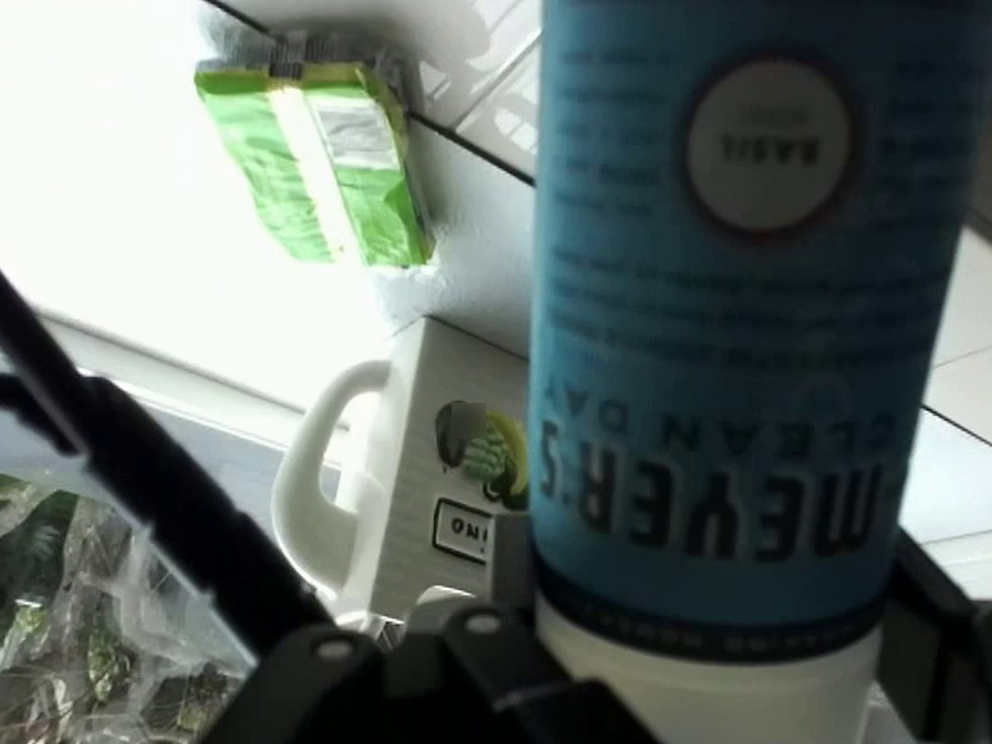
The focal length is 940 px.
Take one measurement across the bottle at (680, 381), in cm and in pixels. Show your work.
True size ≈ 5.2 cm
Edge pixels: (531, 376), (924, 390)
Apparent size = √((924 − 531)² + (390 − 376)²) = 393 px
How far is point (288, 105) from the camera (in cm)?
37.0
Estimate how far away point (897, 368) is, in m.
0.116
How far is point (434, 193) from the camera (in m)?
0.441
